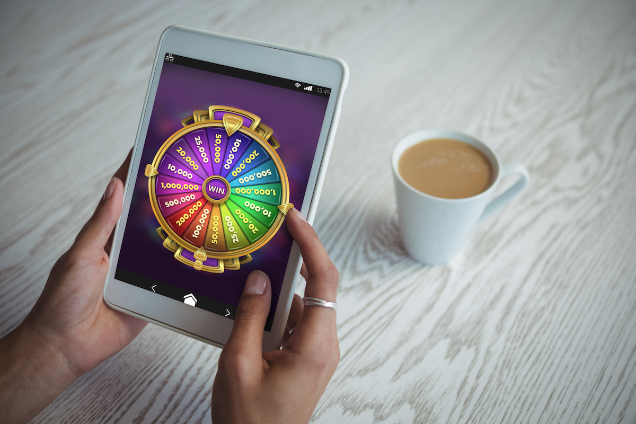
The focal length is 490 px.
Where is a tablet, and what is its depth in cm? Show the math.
Position in the image: (220, 178)
Edge pixels: (172, 328), (266, 44)
Size in pixels = √((266 − 172)² + (328 − 44)²) = 299 px
Real size ≈ 20.9 cm
Depth = focal length × real size / size in pixels = 490 × 20.9 / 299 = 34.3 cm
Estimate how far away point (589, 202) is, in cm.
44.2
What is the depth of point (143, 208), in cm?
34.9
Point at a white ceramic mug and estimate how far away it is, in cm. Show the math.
Position in the image: (447, 214)
Edge pixels: (404, 244), (495, 155)
Size in pixels = √((495 − 404)² + (244 − 155)²) = 127 px
Real size ≈ 9.7 cm
Depth = focal length × real size / size in pixels = 490 × 9.7 / 127 = 37.4 cm
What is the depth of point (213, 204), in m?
0.34
